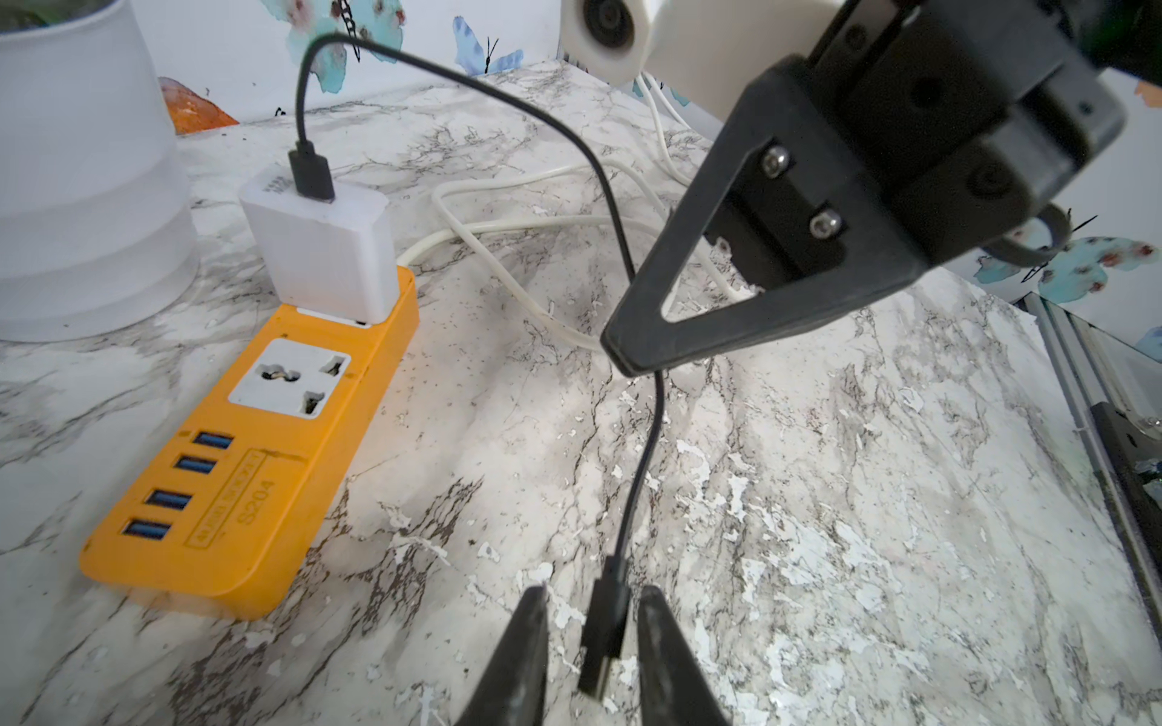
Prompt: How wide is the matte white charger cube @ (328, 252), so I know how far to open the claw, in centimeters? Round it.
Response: It's about 6 cm across.

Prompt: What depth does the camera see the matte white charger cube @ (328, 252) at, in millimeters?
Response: 170 mm.

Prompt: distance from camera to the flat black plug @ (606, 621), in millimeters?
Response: Approximately 90 mm.

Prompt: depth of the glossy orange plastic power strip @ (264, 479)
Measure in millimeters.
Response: Close to 146 mm.

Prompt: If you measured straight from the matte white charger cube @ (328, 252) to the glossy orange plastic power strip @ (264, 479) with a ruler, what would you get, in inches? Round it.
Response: approx 3 in

